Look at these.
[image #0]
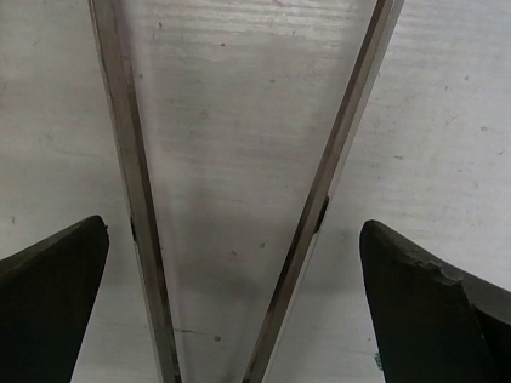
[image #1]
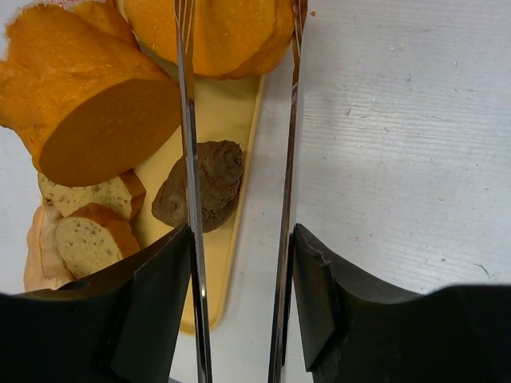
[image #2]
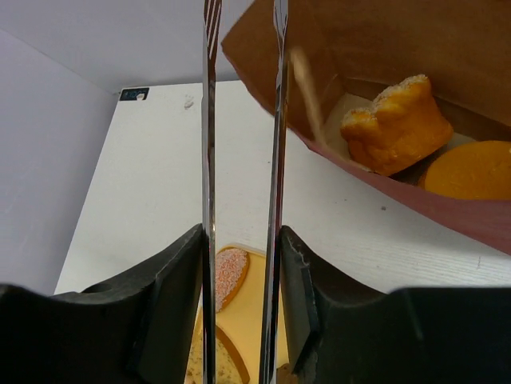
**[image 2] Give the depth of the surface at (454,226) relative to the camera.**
The depth is 356 mm.

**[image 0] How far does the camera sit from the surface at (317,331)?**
Roughly 179 mm.

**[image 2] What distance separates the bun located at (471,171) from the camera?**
Somewhere near 339 mm.

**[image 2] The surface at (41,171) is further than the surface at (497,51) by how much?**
Estimated 457 mm.

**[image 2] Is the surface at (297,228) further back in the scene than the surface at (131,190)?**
no

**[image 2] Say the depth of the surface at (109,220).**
Roughly 731 mm from the viewpoint.

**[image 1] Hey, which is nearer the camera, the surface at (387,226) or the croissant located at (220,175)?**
The closer one is the croissant located at (220,175).

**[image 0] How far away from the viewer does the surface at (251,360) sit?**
About 182 mm from the camera.

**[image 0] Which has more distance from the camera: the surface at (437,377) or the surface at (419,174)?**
The surface at (419,174) is the more distant one.

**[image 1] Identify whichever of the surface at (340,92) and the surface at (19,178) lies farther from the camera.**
It would be the surface at (19,178).

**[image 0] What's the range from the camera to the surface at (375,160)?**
Roughly 161 mm from the viewpoint.

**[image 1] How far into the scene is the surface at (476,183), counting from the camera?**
It's about 219 mm away.

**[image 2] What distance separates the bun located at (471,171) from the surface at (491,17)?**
It's about 149 mm.

